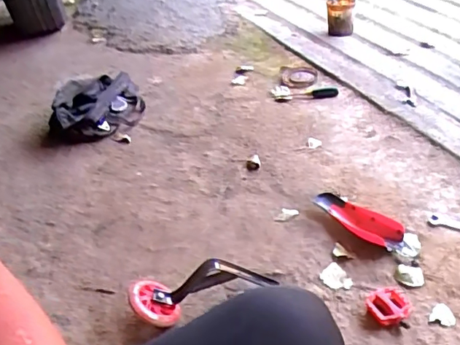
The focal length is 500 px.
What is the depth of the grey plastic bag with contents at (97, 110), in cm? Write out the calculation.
Endpoints: (48, 121), (145, 106)
Physical size ≈ 32.9 cm
Size in the image = √((145 − 48)² + (121 − 106)²) = 98 px
Depth = focal length × physical size ÷ size in the image = 500 × 32.9 ÷ 98 = 167.9 cm
